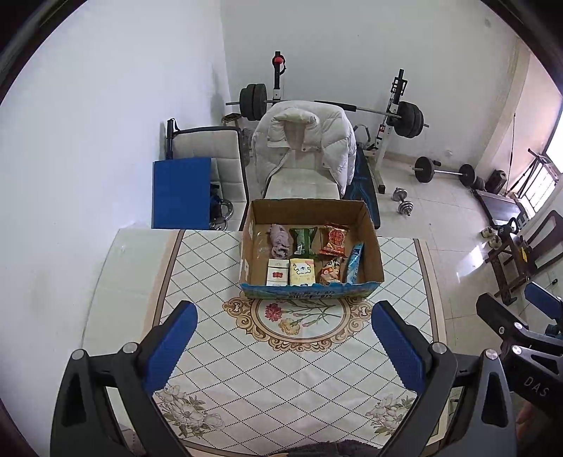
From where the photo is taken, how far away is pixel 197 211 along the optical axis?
0.95 meters

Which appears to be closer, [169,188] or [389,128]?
[169,188]

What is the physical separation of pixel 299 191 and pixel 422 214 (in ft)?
4.11

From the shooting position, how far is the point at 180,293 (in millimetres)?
554

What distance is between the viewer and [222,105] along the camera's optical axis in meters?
1.57

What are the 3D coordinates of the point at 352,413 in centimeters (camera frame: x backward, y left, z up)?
(-37.2, -16.5, -42.1)

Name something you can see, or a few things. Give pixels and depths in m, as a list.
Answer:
- crumpled mauve cloth (280, 239): 0.589 m

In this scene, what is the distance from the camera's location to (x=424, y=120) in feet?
5.34

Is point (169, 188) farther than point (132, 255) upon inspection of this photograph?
Yes

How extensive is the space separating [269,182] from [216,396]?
1.11 meters

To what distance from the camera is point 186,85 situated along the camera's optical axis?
962 millimetres

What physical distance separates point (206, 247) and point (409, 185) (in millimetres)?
2040

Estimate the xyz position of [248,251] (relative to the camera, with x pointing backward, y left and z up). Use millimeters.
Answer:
(-569, 92, -32)

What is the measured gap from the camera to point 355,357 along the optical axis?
1.500ft

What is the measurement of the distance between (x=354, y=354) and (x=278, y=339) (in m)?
0.20

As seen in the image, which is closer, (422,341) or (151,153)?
(422,341)

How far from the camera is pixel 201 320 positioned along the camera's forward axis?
513 millimetres

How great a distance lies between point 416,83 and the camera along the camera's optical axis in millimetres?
1337
